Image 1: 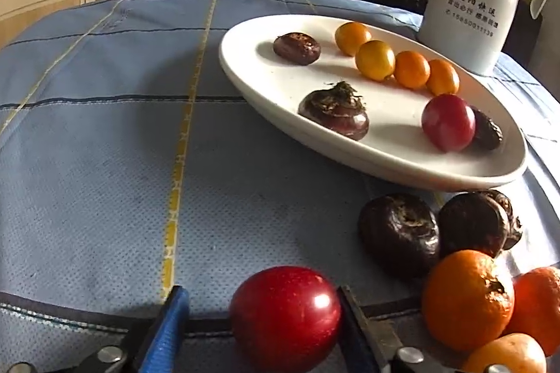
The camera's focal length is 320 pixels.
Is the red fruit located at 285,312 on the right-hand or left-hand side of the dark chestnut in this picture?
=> left
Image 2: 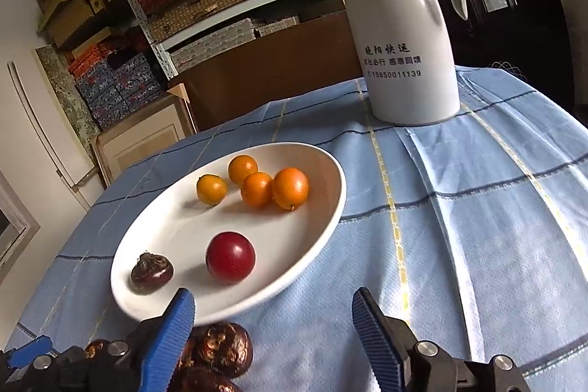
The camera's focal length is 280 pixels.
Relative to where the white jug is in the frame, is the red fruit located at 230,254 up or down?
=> down
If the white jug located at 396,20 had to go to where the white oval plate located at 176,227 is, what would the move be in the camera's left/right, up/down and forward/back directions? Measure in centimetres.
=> 26.9 cm to the left, 24.6 cm down, 8.9 cm forward
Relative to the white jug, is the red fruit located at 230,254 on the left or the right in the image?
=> left
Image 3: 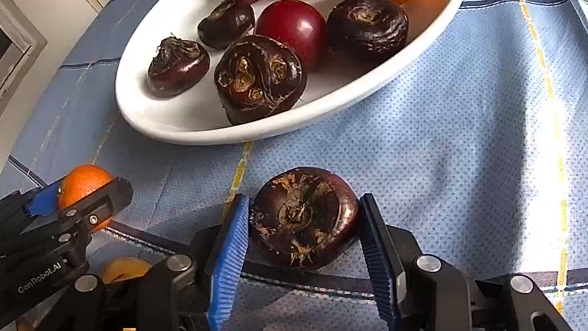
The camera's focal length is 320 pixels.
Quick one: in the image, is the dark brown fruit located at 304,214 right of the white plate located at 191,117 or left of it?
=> right
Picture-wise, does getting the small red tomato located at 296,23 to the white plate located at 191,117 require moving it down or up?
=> down
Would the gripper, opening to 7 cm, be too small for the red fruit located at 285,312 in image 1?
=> no
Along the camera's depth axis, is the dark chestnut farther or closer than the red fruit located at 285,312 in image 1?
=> farther
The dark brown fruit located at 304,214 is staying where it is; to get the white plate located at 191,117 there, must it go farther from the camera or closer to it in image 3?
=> closer
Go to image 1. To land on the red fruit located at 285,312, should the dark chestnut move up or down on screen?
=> down
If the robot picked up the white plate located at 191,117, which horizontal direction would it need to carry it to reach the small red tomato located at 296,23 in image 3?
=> right
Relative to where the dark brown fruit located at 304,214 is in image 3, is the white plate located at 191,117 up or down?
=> up
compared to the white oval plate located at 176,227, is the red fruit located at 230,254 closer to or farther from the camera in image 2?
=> closer
